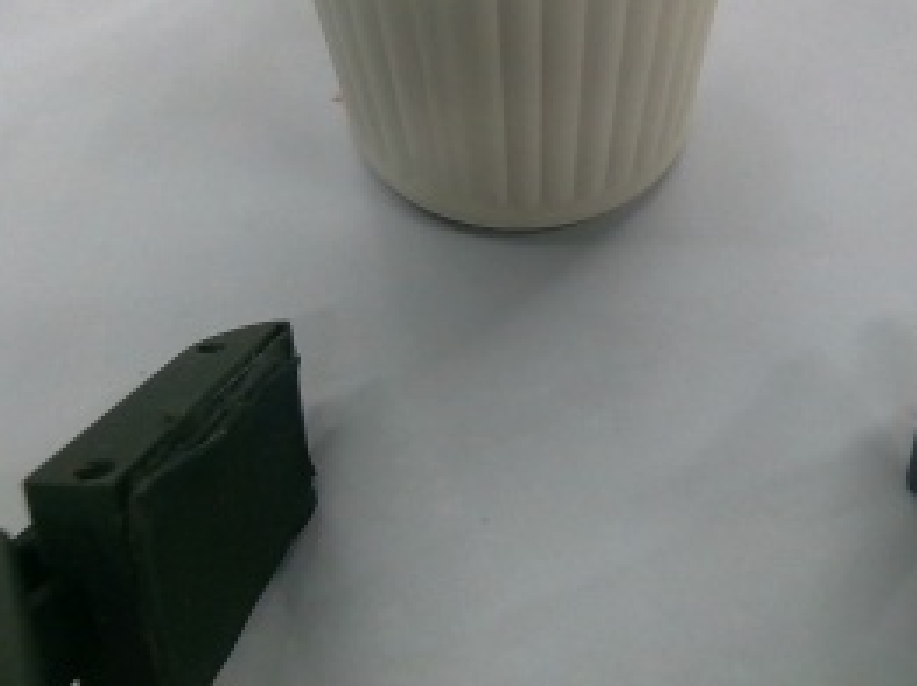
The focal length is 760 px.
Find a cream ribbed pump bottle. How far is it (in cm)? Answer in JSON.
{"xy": [512, 78], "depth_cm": 9.2}
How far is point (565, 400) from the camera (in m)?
0.108
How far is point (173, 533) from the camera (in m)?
0.063
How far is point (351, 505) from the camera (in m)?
0.101
